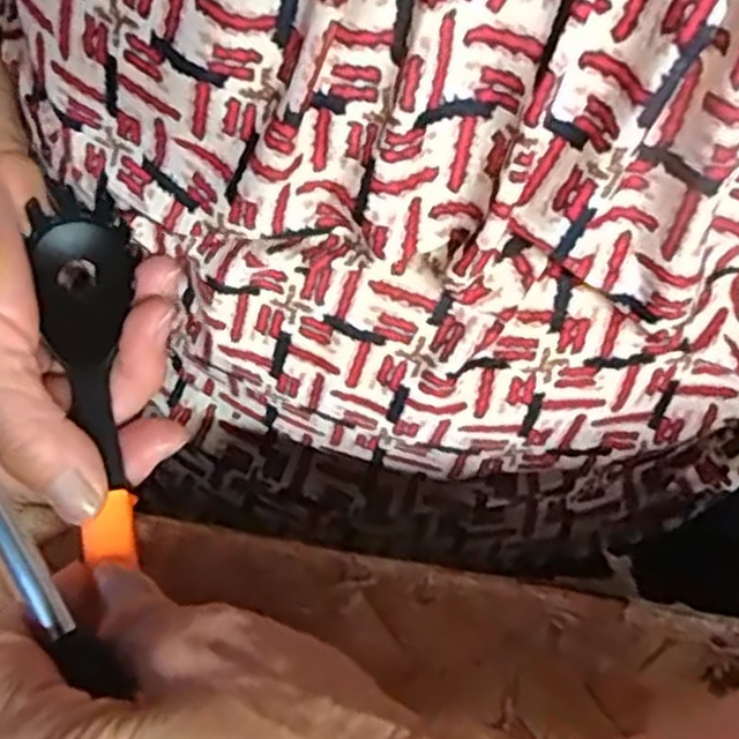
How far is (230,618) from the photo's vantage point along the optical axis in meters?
0.179

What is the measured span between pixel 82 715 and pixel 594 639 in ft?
0.485

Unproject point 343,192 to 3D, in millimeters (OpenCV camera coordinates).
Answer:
(-7, -43, 212)

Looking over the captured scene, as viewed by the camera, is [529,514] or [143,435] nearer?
[143,435]

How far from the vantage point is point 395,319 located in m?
0.243

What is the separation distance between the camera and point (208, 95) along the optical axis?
19.5cm

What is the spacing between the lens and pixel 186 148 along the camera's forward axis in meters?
0.215

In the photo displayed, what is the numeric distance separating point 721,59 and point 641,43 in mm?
14

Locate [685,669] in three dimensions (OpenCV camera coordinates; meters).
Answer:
(0.084, 0.082, 0.251)

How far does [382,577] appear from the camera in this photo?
0.247m

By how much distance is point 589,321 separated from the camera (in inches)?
9.67

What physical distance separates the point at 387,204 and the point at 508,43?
4.3cm

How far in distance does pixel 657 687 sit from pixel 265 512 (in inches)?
5.89

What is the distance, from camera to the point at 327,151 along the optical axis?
0.203 meters

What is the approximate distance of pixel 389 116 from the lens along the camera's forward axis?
189 millimetres

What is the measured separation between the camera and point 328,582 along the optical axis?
0.243 m

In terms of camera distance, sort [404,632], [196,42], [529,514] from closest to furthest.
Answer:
[196,42] → [404,632] → [529,514]

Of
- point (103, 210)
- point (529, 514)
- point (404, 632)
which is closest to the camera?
point (404, 632)

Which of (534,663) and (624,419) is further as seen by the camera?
(624,419)

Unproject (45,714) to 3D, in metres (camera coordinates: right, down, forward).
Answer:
(-0.064, 0.068, 0.160)

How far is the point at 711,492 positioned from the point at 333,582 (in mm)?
213

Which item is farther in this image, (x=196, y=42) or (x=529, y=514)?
(x=529, y=514)

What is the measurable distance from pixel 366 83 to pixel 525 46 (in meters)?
0.032
